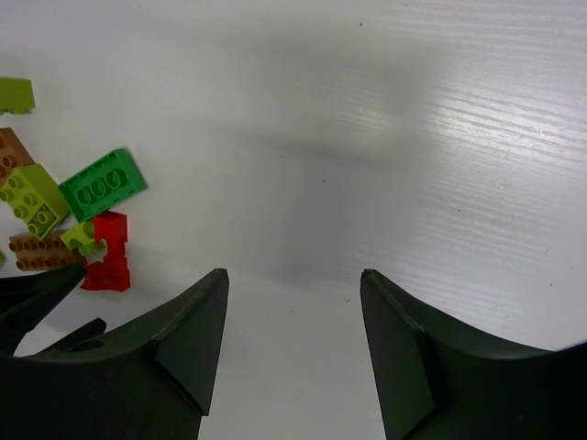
Q1. Wider than 7.3 cm? I mean the green brick at <106, 182>.
A1. No.

Q2. Estimate the true distance between the green brick at <106, 182> and the yellow-green brick at <31, 192>. [cm] Just the number.
A2. 6.4

